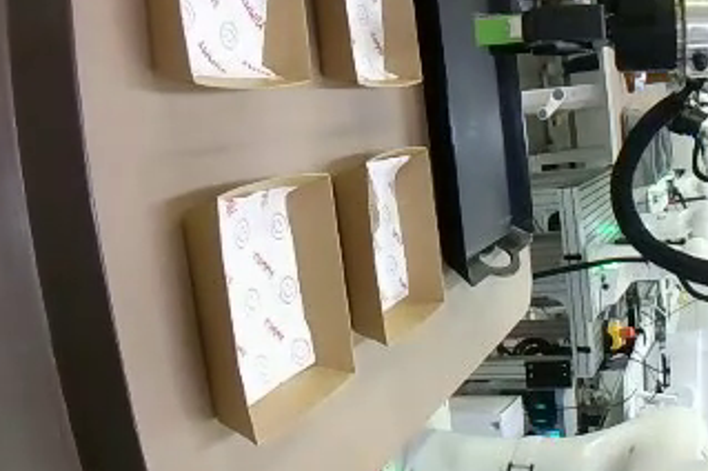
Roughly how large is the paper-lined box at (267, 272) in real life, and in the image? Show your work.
Physical span ~ 15.3 cm
Opposite edges: (254, 185), (291, 423)
Span in the image = sqrt((291 - 254)**2 + (423 - 185)**2) = 241 px
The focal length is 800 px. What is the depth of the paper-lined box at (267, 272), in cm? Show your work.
Distance = focal length * physical span / span in the image = 800 * 15.3 / 241 = 50.8 cm
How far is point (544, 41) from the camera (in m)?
0.641
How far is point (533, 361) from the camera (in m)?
2.729
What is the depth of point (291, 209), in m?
0.539
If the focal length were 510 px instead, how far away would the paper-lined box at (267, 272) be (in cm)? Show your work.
Distance = focal length * physical span / span in the image = 510 * 15.3 / 241 = 32.4 cm
